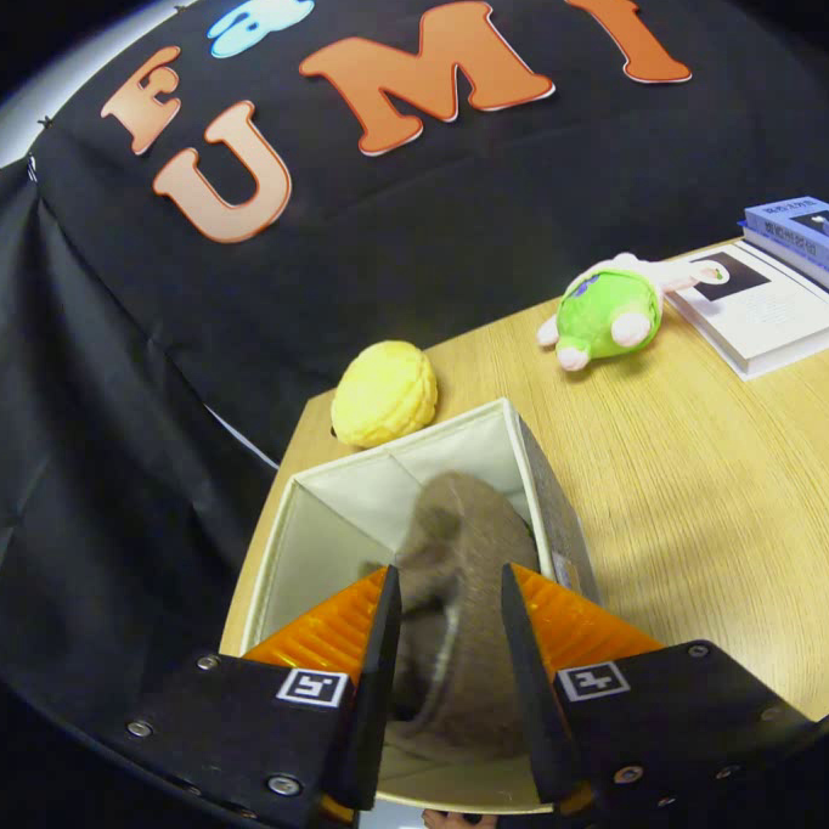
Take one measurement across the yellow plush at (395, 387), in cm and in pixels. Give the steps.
Actual size ≈ 14.7 cm
Opposite edges: (330, 409), (433, 375)
Size in the image = √((433 - 330)² + (409 - 375)²) = 108 px
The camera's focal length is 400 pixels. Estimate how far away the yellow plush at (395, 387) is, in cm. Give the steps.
Depth = focal length · actual size / size in the image = 400 · 14.7 / 108 = 54.4 cm
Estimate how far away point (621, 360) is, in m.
0.459
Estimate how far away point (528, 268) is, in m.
0.670
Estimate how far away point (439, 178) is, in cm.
56.4
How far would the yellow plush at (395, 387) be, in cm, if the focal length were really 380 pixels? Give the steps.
Depth = focal length · actual size / size in the image = 380 · 14.7 / 108 = 51.7 cm
